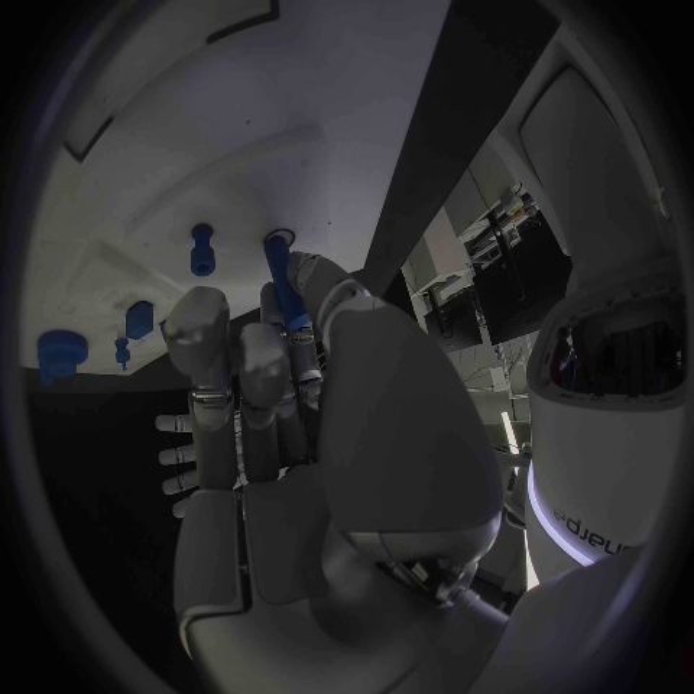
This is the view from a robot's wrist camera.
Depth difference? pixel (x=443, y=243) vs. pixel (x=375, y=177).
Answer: 116.5 centimetres
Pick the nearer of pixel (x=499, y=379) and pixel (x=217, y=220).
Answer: Pixel (x=217, y=220)
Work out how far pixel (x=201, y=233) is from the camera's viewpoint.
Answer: 7.9 centimetres
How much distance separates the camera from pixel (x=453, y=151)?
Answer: 9.7 centimetres
